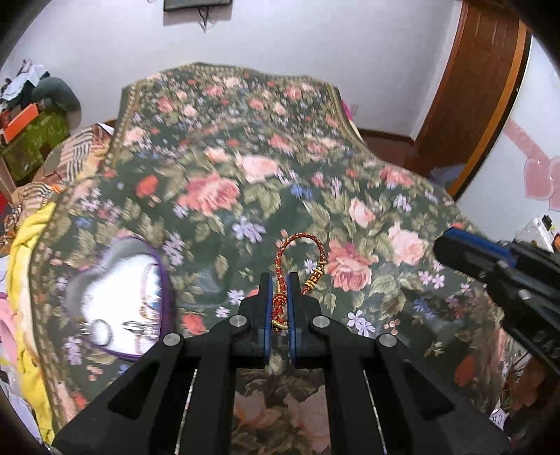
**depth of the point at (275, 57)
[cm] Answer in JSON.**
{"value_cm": 109.3}

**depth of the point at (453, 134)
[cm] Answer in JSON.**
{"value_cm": 127.9}

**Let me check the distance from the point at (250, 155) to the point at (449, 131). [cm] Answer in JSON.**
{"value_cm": 197.9}

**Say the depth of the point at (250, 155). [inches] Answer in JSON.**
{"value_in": 10.7}

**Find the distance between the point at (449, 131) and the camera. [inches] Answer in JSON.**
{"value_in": 51.8}

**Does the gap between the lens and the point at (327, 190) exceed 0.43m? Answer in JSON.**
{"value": false}

